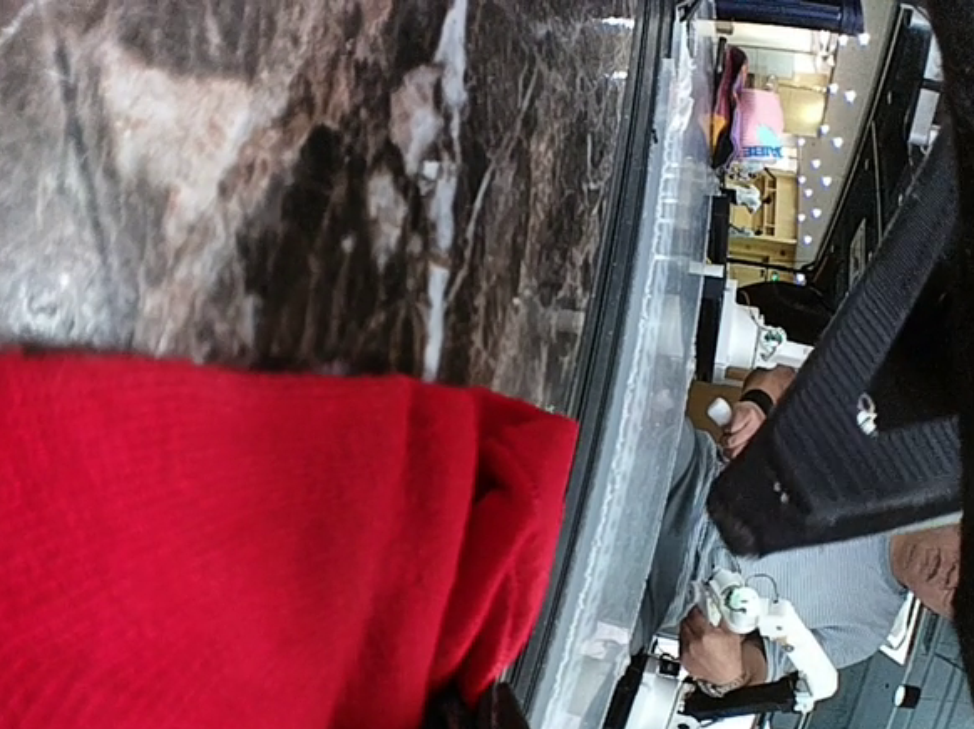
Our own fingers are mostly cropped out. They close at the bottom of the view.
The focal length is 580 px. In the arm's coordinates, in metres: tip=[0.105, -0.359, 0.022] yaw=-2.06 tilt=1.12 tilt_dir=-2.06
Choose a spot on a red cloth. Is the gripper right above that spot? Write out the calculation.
Red cloth: pixel (216, 577)
Where the gripper would land: (423, 684)
Offset right in the picture ≈ -0.034 m
Offset up in the picture ≈ 0.052 m
Picture right, in the arm's axes = (cos(yaw), sin(yaw)) = (cos(-2.06), sin(-2.06)) = (-0.470, -0.883)
Picture up, in the arm's axes = (-sin(yaw), cos(yaw)) = (0.883, -0.470)
Move = offset right × picture right + offset up × picture up = -0.034 × (-0.470, -0.883) + 0.052 × (0.883, -0.470) = (0.062, 0.006) m
Goal = tip + move = (0.105, -0.359) + (0.062, 0.006) = (0.167, -0.353) m
Length of the move = √(0.062² + 0.006²) = 0.062 m
Lined up (within 0.02 m)? 0.062 ≥ 0.02, so no
